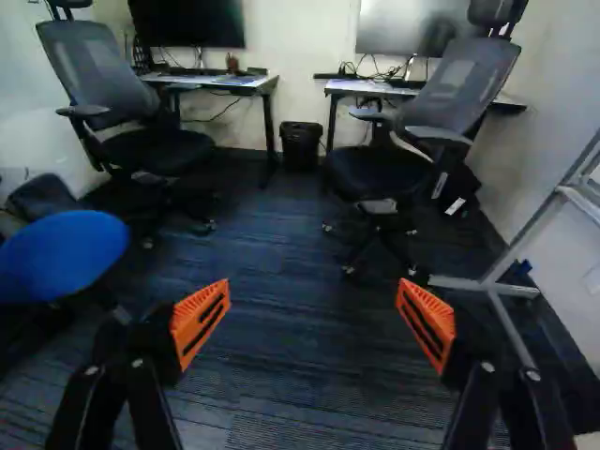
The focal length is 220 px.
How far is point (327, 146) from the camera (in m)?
2.091
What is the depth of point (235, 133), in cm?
226.2
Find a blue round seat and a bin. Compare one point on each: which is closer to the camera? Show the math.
Blue round seat: pixel (61, 256), depth ~ 55.6 cm
Bin: pixel (300, 144), depth ~ 195.1 cm
Compare the depths: 55.6 < 195.1
Closer to the camera: blue round seat
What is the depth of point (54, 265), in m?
0.545
